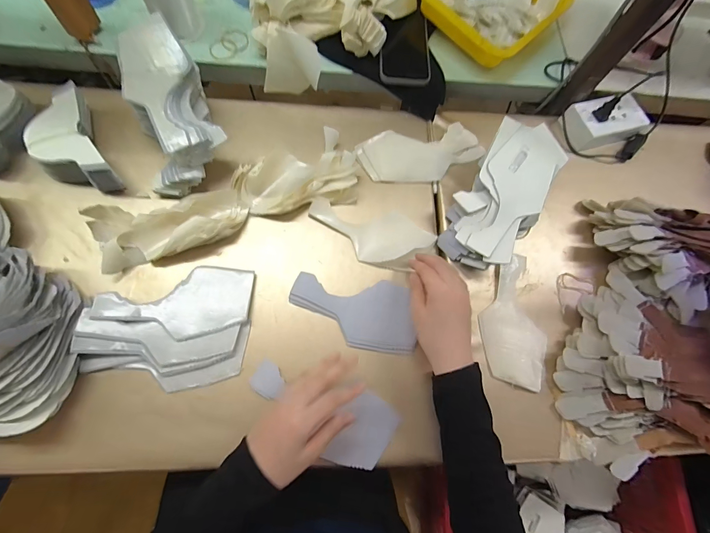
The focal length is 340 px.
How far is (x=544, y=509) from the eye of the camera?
639 mm

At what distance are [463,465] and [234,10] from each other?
2.493 ft

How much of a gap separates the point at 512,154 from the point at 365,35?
0.278m

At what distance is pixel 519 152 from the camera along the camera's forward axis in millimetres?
481

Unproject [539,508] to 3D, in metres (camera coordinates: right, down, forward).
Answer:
(0.343, 0.450, 0.641)

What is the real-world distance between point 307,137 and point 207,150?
0.158 m

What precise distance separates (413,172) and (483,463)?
395 millimetres

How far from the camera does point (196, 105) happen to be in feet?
1.572

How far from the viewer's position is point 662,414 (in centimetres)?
42.8

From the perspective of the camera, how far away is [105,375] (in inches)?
16.14

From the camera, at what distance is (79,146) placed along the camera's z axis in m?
0.438

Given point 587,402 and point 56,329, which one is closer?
point 56,329

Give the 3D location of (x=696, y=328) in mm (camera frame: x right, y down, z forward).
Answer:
(502, 91, 505)

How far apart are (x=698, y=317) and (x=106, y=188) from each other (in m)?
0.854

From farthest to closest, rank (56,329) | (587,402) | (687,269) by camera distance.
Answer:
1. (687,269)
2. (587,402)
3. (56,329)

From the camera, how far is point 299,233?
49.0 centimetres

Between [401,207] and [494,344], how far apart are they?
0.234m

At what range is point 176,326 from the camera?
0.423 metres

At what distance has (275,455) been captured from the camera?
0.324 metres

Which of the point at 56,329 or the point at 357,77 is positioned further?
the point at 357,77

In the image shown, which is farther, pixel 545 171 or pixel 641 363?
pixel 545 171

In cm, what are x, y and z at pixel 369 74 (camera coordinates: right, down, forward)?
(2.3, -31.1, 55.7)

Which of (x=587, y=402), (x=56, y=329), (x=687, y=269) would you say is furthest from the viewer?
(x=687, y=269)
